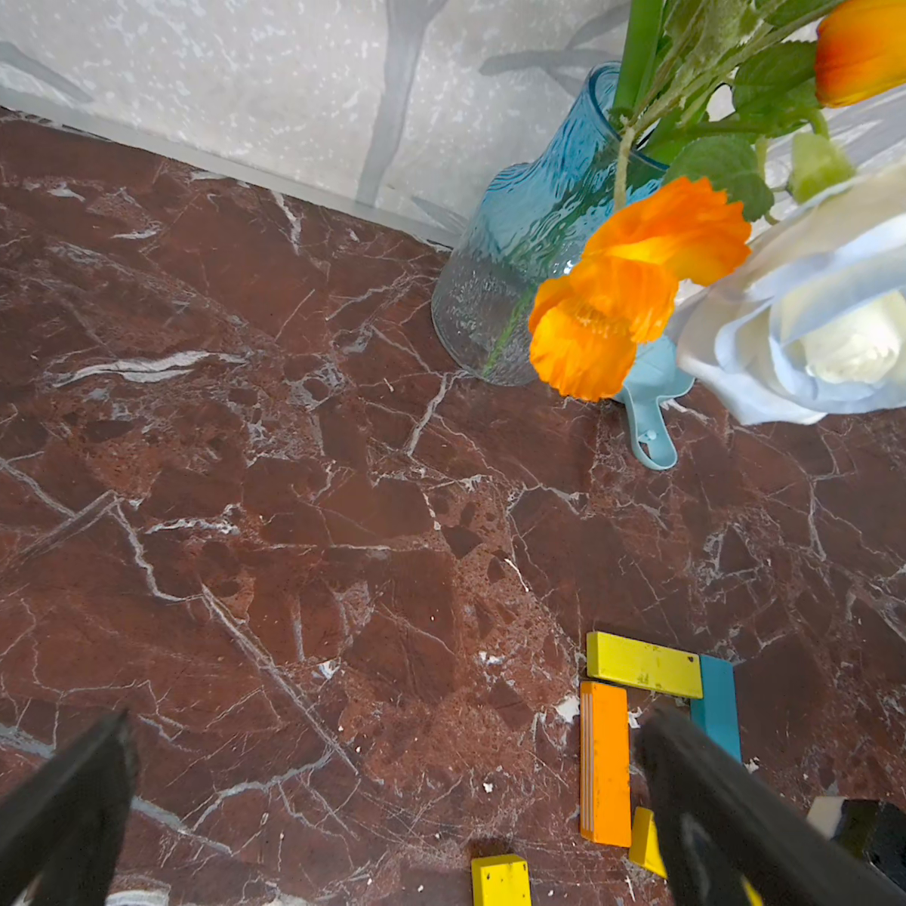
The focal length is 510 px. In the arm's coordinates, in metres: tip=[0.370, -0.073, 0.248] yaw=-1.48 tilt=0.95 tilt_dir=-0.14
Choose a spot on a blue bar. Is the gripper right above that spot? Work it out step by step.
Blue bar: pixel (717, 707)
Where the gripper would land: (270, 718)
Gap right in the picture ~ 0.322 m
Gap up in the picture ~ 0.004 m
Picture right, in the arm's axes = (cos(yaw), sin(yaw)) = (cos(-1.48), sin(-1.48)) = (0.091, -0.996)
Picture up, in the arm's axes = (-sin(yaw), cos(yaw)) = (0.996, 0.091)
Move = gap right * picture right + gap up * picture up = 0.322 * (0.091, -0.996) + 0.004 * (0.996, 0.091) = (0.033, -0.320) m
Goal = tip + move = (0.370, -0.073) + (0.033, -0.320) = (0.403, -0.393) m
Distance to move = sqrt(0.033**2 + (-0.320)**2) = 0.322 m
Lined up (within 0.02 m)? 0.322 >= 0.02, so no
